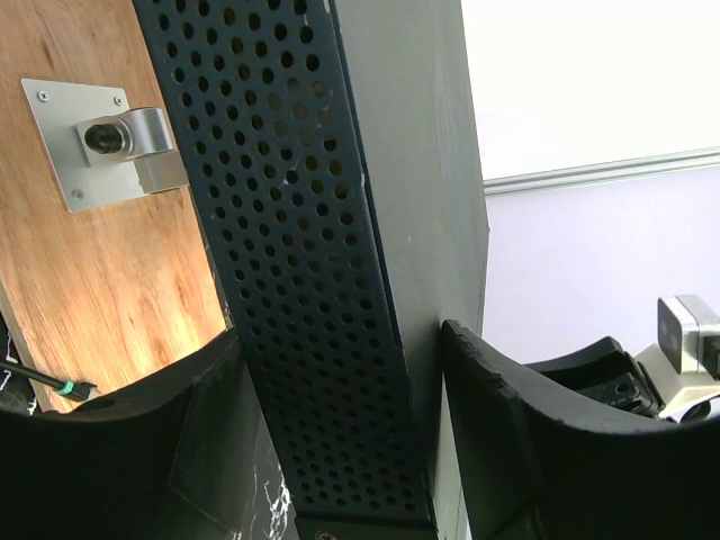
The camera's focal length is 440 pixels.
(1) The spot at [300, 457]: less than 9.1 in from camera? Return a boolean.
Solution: True
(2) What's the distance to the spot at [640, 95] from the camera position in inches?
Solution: Its depth is about 34.5 in.
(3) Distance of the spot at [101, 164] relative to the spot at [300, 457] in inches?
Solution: Straight line: 13.9 in.
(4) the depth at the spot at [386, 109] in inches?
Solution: The spot at [386, 109] sits about 4.2 in away.
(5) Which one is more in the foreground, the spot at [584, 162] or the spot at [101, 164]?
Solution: The spot at [101, 164], I think.
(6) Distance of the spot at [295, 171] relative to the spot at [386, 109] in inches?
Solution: They're about 1.3 in apart.
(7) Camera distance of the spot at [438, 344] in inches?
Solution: It's about 5.4 in away.
